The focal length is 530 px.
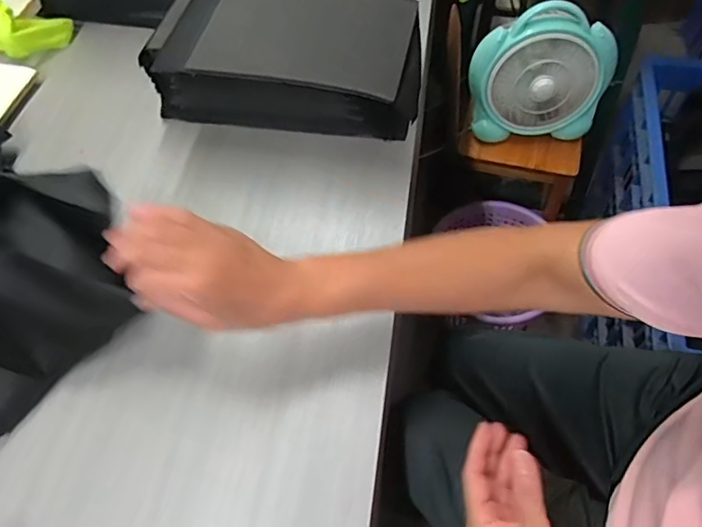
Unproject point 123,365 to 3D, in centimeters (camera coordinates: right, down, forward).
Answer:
(-21.3, 9.5, 51.3)

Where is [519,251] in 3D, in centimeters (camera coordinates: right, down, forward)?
(13.5, -1.0, 41.9)

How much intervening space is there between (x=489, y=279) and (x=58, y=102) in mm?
575

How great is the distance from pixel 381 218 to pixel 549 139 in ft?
1.80

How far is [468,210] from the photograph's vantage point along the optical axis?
3.641 feet

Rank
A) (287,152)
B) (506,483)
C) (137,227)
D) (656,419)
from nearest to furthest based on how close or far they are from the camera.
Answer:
(137,227) < (506,483) < (656,419) < (287,152)

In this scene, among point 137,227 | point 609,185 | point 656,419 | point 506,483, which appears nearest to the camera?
point 137,227

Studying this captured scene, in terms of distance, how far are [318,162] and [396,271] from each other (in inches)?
9.21

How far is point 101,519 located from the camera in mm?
455

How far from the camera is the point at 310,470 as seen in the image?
46.3 cm

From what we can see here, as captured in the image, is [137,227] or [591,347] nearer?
[137,227]

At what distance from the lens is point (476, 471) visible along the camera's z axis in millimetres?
443

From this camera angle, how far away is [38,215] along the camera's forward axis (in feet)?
1.42

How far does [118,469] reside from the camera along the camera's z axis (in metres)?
0.47

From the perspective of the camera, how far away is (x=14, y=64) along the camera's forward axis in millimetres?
707

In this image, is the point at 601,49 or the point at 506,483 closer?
the point at 506,483

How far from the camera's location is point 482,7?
61.00 inches

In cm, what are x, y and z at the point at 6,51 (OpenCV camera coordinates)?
(-44.4, -27.5, 69.6)

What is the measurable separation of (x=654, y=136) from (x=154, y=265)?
0.86m

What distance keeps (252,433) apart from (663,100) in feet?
3.24

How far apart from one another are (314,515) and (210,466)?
0.330ft

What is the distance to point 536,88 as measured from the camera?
861 mm

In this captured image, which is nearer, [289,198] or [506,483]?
[506,483]
